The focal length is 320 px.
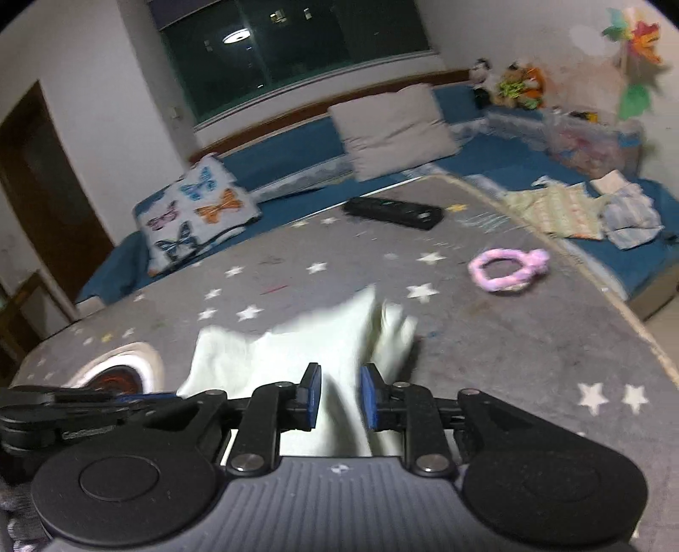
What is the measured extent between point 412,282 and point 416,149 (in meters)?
1.461

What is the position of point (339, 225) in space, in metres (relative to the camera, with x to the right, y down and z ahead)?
(-0.001, -0.100, 0.454)

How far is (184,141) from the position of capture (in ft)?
5.987

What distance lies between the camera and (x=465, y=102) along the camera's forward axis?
5.011 ft

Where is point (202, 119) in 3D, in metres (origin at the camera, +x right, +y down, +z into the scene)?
(-1.140, -1.438, 2.133)

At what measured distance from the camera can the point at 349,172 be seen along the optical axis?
171.4 centimetres

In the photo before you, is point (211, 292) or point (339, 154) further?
point (339, 154)

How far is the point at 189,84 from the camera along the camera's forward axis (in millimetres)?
1949

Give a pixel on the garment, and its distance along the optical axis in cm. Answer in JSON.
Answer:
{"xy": [297, 348], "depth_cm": 19.6}

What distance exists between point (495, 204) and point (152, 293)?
1.913 ft

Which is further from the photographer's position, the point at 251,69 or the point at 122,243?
the point at 251,69

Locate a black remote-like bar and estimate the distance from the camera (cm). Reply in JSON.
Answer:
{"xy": [395, 212], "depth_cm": 39.9}

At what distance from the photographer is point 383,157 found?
153.9cm

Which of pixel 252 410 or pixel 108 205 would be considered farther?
pixel 108 205

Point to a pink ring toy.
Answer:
(507,270)

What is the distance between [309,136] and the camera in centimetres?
162.7

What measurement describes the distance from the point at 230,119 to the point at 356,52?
3.800 ft

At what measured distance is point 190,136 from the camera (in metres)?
1.970

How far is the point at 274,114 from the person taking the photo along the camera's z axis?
6.847ft

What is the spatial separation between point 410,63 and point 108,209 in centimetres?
255.1
